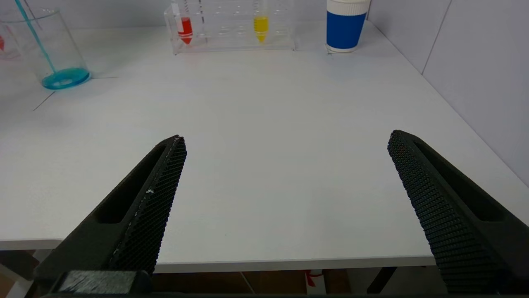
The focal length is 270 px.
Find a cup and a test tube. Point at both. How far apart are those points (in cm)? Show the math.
Cup: pixel (340, 36), depth ≈ 47.7 cm
Test tube: pixel (258, 24), depth ≈ 49.8 cm
Offset across the image ≈ 15.1 cm
Depth offset = 49.8 - 47.7 = 2.1 cm
Distance = √(offset across the image² + depth offset²) = √(15.1² + 2.1²) = 15.2 cm
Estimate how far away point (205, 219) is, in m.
0.243
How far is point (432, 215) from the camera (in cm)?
9.1
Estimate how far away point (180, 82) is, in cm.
43.0
